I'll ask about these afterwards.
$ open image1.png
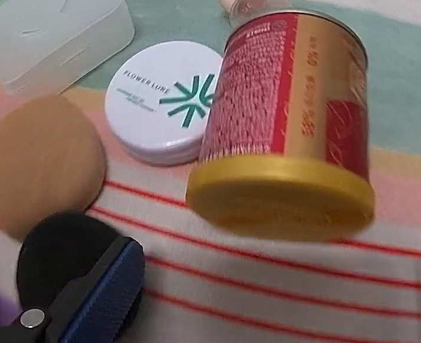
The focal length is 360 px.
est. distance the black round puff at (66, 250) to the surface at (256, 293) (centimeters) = 7
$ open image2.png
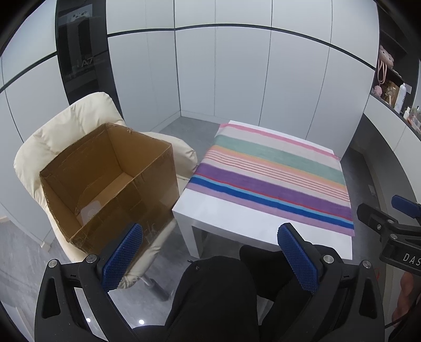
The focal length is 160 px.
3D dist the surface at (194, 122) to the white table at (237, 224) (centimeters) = 147
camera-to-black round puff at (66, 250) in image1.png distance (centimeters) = 13
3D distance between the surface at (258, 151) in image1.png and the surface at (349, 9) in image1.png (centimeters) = 14
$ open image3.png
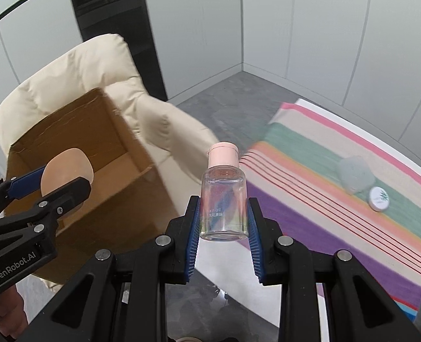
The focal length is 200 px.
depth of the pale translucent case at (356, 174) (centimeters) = 34
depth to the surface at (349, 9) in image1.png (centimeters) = 17
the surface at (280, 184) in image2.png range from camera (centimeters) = 47
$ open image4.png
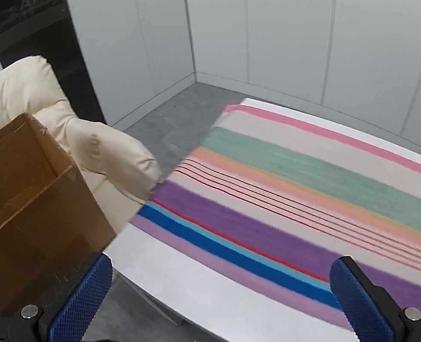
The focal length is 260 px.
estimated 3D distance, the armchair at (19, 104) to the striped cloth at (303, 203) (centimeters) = 73
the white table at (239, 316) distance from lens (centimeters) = 32
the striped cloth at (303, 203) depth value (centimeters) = 44
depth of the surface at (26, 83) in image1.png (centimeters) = 16
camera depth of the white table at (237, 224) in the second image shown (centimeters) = 39
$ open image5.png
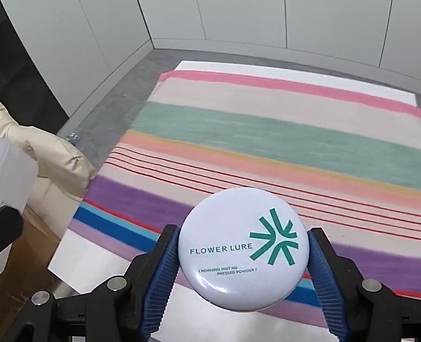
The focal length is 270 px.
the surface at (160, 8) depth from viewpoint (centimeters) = 135
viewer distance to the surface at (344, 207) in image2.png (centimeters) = 40
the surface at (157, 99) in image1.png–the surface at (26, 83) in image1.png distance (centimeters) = 8
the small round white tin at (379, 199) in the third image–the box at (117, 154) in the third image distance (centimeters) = 67
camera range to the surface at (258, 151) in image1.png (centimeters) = 9
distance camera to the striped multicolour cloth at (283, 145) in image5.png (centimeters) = 42
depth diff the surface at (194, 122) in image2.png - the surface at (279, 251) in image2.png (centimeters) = 131
